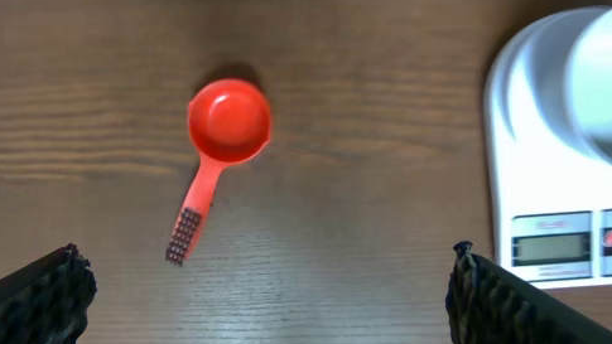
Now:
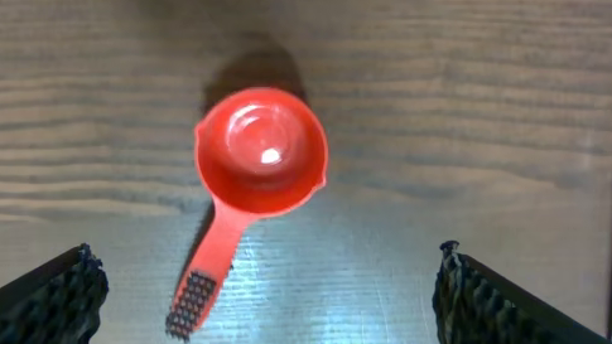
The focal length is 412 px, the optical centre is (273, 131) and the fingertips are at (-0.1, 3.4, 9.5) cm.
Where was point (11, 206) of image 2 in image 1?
[65, 168]
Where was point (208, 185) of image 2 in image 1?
[196, 144]
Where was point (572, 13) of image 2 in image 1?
[437, 35]
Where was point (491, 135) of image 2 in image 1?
[390, 117]
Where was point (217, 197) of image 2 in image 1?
[201, 151]
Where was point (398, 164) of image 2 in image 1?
[327, 138]
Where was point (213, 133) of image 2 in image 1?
[198, 110]
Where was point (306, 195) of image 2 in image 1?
[259, 149]
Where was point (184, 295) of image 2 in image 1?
[179, 228]
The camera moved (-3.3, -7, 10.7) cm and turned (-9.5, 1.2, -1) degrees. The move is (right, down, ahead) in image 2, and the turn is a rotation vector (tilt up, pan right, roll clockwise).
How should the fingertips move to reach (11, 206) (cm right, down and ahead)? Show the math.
Match in image 1: (65, 168)
Lens distortion: small
Corrected for the turn = (65, 168) rotated by (9.5, -1.2, 1) degrees = (54, 96)
Parallax in y = 96 - 206 = -110 px
Pixels from centre = 96 - 131 = -35 px
Depth = (focal length × move down - pixels from centre × move ahead) / parallax = (412 × (-7) - (-35) × 10.7) / (-110) = (-2884 - (-374.5)) / (-110) = -2509.5 / (-110) = 22.8 cm
Right of the camera ≈ -14.7 cm
Down from the camera ≈ 4.2 cm
From the fingertips = (right, down, depth) - fingertips = (-14.7, 4.2, 22.8) - (-0.1, 3.4, 9.5) = (-14.6, 0.8, 13.3) cm
Would closing now pinch that exact spot? no
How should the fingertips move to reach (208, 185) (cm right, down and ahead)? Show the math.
Match in image 1: (196, 144)
Lens distortion: small
Corrected for the turn = (196, 144) rotated by (9.5, -1.2, 1) degrees = (187, 74)
Parallax in y = 74 - 185 = -111 px
Pixels from centre = 74 - 131 = -57 px
Depth = (focal length × move down - pixels from centre × move ahead) / parallax = (412 × (-7) - (-57) × 10.7) / (-111) = (-2884 - (-609.9)) / (-111) = -2274.1 / (-111) = 20.5 cm
Right of the camera = (x - centre x) × depth / focal length = (208 - 273) × 20.5 / 412 = -3.2 cm
Down from the camera = (y - centre y) × depth / focal length = (185 - 131) × 20.5 / 412 = 2.7 cm
From the fingertips = (right, down, depth) - fingertips = (-3.2, 2.7, 20.5) - (-0.1, 3.4, 9.5) = (-3.1, -0.7, 11.0) cm
Would closing now pinch that exact spot? no
